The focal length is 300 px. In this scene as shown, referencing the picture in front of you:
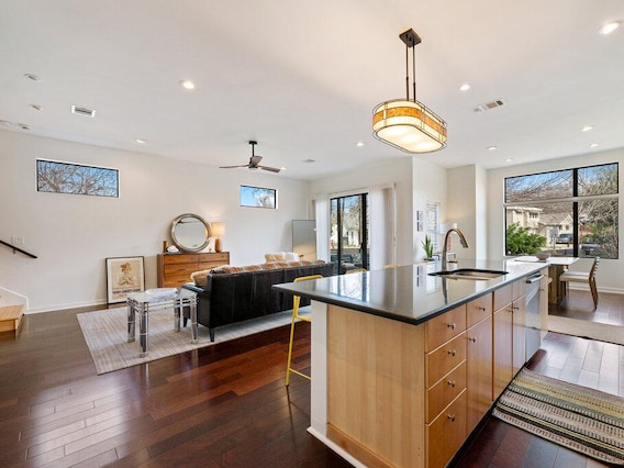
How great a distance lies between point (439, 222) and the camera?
23.4 ft

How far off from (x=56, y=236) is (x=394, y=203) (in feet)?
20.7

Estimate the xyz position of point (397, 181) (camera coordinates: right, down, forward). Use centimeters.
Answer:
(188, -114, 655)

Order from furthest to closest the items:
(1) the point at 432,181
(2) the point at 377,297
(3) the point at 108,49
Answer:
(1) the point at 432,181
(3) the point at 108,49
(2) the point at 377,297

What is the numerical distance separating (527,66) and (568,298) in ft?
15.5

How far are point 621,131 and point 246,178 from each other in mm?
7175

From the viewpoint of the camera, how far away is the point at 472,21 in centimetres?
222

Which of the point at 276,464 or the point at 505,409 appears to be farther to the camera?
the point at 505,409

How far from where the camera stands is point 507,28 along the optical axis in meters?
2.28

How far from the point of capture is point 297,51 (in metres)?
2.65

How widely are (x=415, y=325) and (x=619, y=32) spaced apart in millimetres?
3001

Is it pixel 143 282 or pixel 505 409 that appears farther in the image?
pixel 143 282

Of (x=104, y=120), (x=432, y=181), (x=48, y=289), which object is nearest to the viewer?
(x=104, y=120)

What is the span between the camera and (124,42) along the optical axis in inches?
101

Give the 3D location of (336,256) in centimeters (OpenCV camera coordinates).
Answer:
(71, 63, 841)

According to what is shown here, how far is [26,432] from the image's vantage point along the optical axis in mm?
2026

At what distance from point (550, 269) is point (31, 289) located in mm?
8778

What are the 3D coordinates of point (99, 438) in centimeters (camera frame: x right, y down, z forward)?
(-132, 127, 194)

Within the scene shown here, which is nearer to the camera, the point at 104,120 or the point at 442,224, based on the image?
the point at 104,120

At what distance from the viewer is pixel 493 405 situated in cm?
211

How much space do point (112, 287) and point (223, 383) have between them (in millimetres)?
4349

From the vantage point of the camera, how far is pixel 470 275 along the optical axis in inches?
105

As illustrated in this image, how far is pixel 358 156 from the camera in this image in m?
6.24
